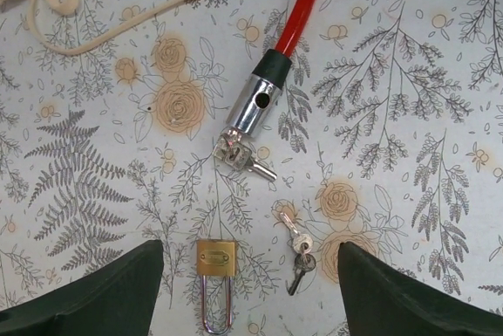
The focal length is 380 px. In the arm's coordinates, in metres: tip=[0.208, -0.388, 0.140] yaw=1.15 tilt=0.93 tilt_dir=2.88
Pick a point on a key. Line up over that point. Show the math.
Key: pixel (302, 239)
Going straight down, the gripper lands at: (290, 232)
Error right in the picture ~ 0.008 m
Error up in the picture ~ -0.004 m
Picture right, in the arm's axes = (cos(yaw), sin(yaw)) = (cos(1.15), sin(1.15)) = (0.408, 0.913)
Picture up, in the arm's axes = (-sin(yaw), cos(yaw)) = (-0.913, 0.408)
Move = error right * picture right + error up * picture up = 0.008 * (0.408, 0.913) + (-0.004) * (-0.913, 0.408) = (0.007, 0.006) m
Target = tip + move = (0.208, -0.388) + (0.007, 0.006) = (0.215, -0.382) m
Length of the move = sqrt(0.007**2 + 0.006**2) = 0.009 m
Lined up to begin with (within 0.02 m)? 0.009 < 0.02, so yes
